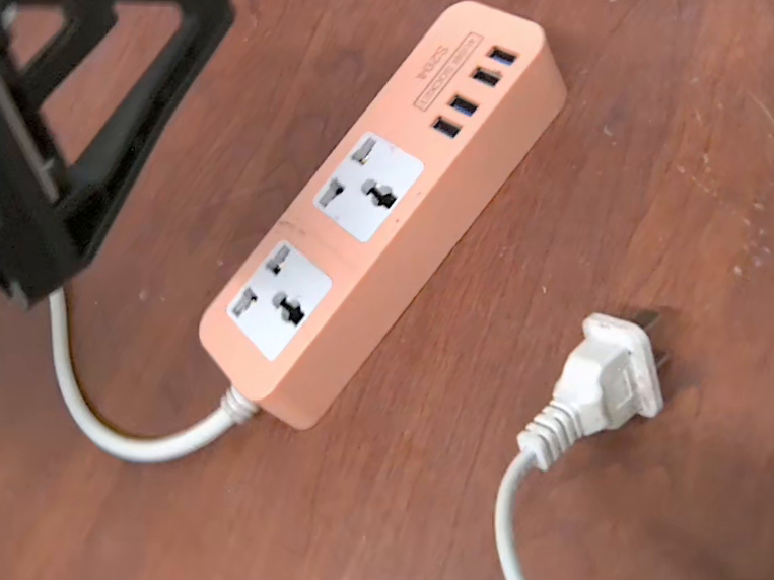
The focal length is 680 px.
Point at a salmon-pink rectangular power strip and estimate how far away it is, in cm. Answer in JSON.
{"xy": [330, 278], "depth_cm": 23.6}
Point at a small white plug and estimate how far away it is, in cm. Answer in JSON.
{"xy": [608, 384], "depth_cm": 18.9}
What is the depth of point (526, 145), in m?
0.256
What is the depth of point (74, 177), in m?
0.162
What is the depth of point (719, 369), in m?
0.194
